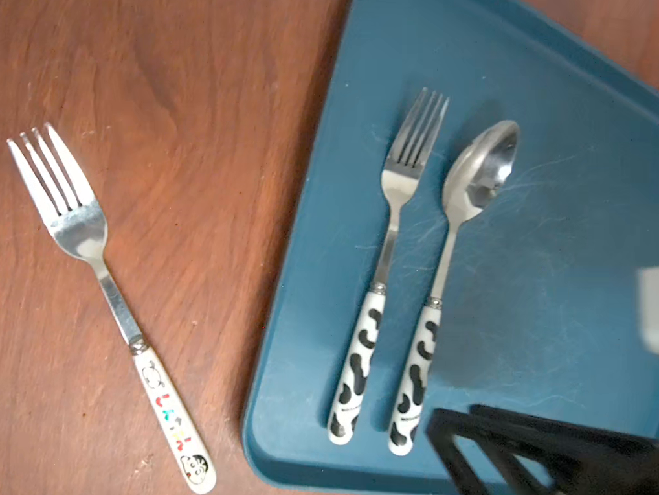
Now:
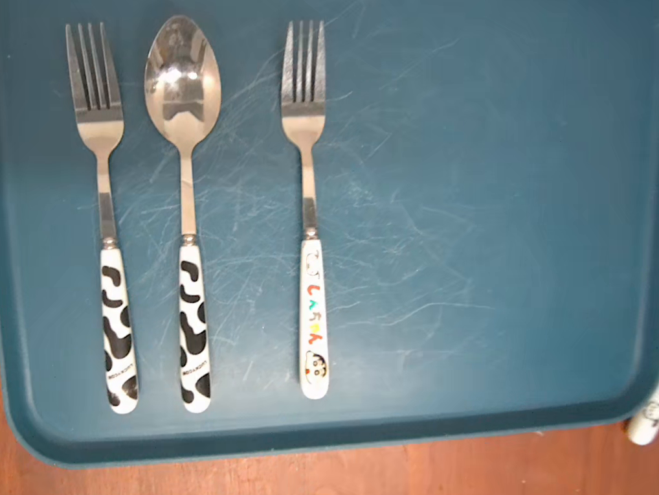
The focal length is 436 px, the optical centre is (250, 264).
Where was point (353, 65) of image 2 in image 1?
[573, 195]
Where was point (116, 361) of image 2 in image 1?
[354, 396]
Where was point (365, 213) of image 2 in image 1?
[542, 313]
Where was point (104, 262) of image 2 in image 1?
[372, 304]
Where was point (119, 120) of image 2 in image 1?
[415, 180]
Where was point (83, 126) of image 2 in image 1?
[387, 174]
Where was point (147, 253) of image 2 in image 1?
[395, 302]
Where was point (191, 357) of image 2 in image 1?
[414, 407]
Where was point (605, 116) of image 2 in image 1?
out of view
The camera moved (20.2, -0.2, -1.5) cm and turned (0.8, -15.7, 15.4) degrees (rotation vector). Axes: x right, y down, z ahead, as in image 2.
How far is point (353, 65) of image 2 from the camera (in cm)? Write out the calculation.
In image 1: (573, 195)
Lens distortion: small, but non-square pixels can throw off triangulation
Estimated depth ≈ 23.2 cm
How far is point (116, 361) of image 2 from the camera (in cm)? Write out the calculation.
In image 1: (354, 396)
Lens distortion: small, but non-square pixels can throw off triangulation
Estimated depth ≈ 22.6 cm
